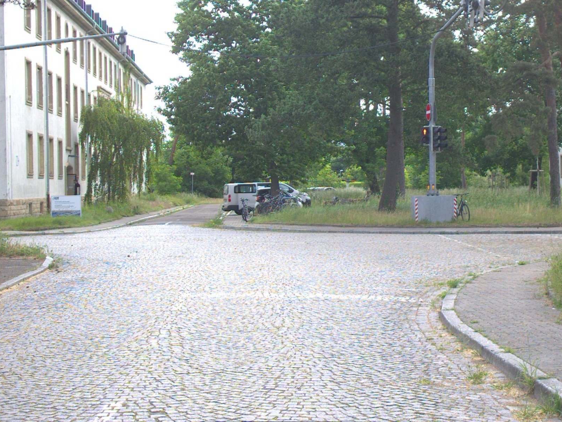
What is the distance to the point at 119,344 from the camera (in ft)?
37.8

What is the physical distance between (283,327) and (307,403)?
4474 millimetres

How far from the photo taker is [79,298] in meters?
16.8

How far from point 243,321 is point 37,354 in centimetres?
307

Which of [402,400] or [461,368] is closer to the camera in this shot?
[402,400]

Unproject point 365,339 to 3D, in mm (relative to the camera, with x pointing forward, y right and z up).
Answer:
(12129, 849, -1284)

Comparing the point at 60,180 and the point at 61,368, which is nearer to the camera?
the point at 61,368

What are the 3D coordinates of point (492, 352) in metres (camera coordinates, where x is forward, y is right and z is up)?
(10.84, 1.90, -1.27)

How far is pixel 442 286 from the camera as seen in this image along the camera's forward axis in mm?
18701

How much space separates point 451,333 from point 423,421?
16.4 ft

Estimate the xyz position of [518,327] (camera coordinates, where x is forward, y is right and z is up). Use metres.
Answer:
(12.40, 2.45, -1.19)

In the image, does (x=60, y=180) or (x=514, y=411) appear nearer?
(x=514, y=411)

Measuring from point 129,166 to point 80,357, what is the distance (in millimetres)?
64523

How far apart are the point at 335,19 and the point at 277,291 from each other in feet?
95.9

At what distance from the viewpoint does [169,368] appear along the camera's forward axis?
10107 millimetres

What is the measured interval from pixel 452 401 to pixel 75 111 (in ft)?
201

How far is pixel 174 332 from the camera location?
12.4 meters

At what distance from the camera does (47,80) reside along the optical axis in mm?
59835

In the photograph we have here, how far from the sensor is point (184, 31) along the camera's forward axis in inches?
2457

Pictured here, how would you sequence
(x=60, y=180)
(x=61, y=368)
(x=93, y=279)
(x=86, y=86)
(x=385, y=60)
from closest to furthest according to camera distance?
(x=61, y=368)
(x=93, y=279)
(x=385, y=60)
(x=60, y=180)
(x=86, y=86)

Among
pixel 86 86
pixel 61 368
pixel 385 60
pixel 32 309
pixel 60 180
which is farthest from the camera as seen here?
pixel 86 86

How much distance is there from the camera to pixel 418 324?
13711 mm

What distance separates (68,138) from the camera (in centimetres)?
6592
